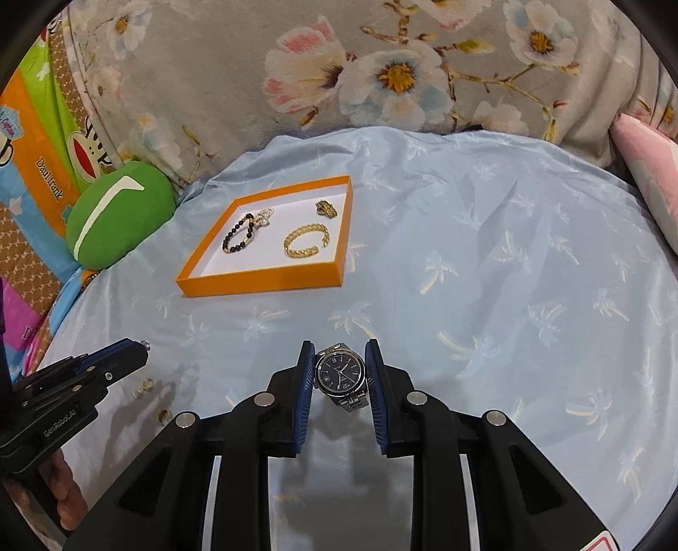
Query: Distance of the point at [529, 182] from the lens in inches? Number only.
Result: 11.3
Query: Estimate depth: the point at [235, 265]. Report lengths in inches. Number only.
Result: 12.9
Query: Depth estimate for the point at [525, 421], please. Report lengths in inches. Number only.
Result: 5.0
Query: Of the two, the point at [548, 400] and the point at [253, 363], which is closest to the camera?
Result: point at [548, 400]
